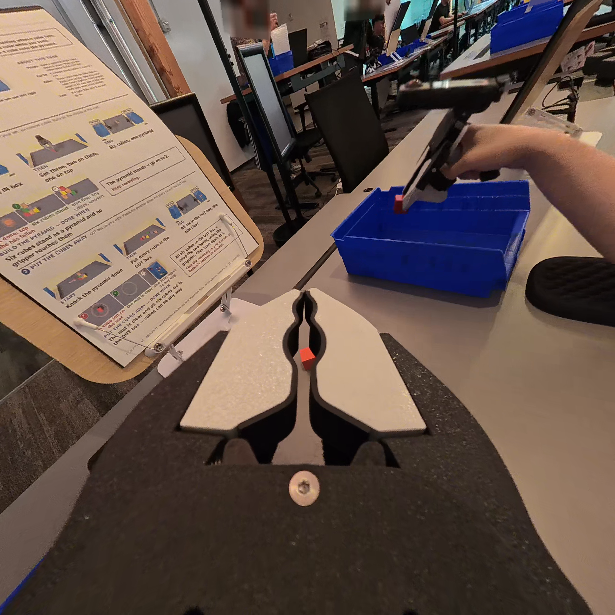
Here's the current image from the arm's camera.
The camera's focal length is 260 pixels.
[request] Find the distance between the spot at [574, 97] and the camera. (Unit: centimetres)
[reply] 88.6
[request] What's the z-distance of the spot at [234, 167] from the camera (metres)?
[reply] 4.885
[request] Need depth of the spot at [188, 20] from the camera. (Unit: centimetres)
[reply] 384.2
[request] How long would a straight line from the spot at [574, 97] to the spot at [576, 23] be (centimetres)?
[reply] 49.7
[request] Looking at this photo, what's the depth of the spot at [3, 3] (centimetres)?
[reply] 231.9
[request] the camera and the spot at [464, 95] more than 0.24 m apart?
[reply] yes
